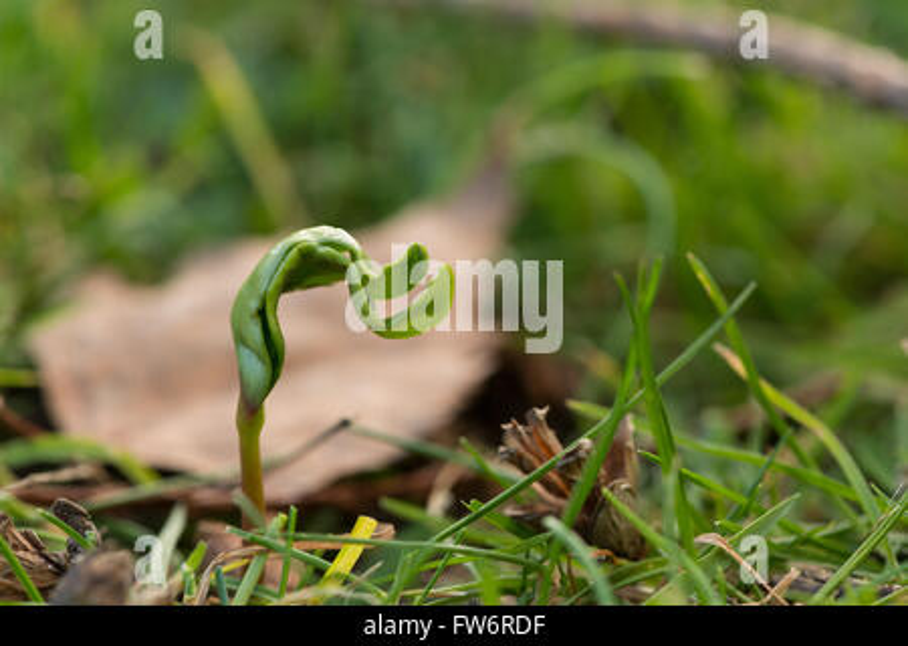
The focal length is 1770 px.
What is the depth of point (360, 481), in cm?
31.2
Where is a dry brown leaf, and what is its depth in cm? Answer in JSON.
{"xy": [327, 366], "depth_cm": 38.3}
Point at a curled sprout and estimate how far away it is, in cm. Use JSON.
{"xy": [309, 273], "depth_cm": 21.8}
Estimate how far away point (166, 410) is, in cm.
36.1
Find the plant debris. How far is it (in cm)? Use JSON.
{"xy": [565, 477], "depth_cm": 23.9}
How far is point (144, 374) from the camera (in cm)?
37.5
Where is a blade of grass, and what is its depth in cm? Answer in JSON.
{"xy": [598, 428], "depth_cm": 22.6}
